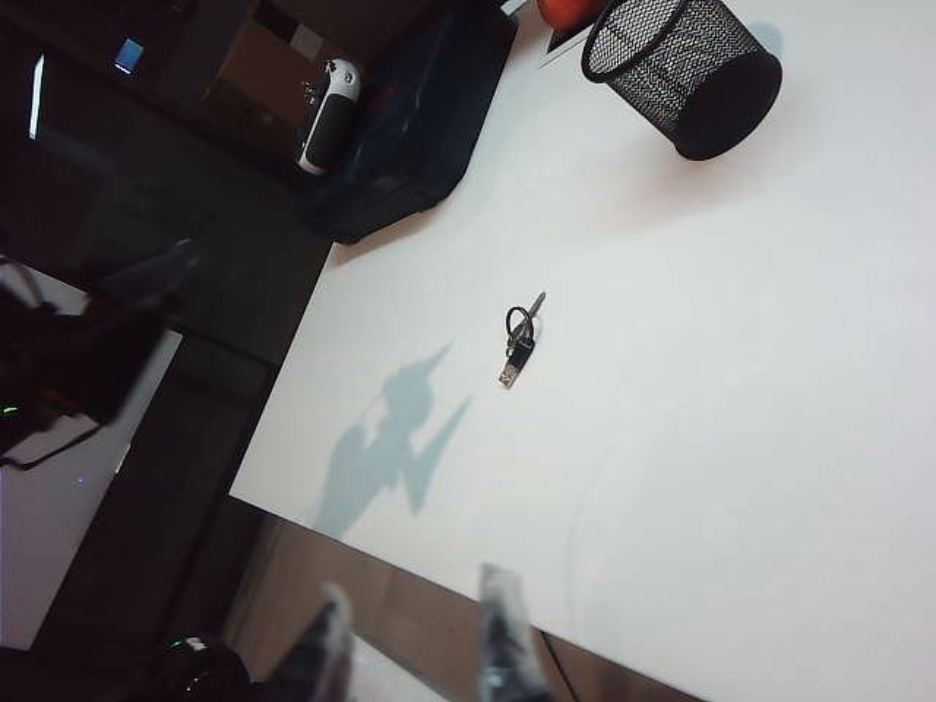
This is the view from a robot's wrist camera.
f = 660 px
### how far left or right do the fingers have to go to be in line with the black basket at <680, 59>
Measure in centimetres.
12 to the right

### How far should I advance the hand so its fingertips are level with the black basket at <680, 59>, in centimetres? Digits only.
38

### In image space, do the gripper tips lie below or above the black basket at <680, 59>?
below

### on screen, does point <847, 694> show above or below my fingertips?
below

